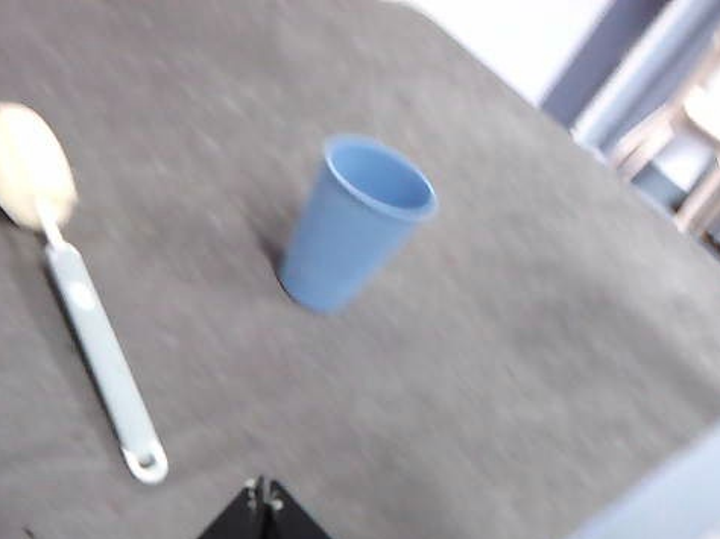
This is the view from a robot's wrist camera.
Starting above the handle, does the gripper need to move left in the image to reach the light blue cup?
no
If the camera turned toward the handle and badly overshot, from which edge of the view would the handle leave, left or right?
right
If this image loads line by line from the bottom up, which of the handle or the light blue cup appears on screen first?
the handle
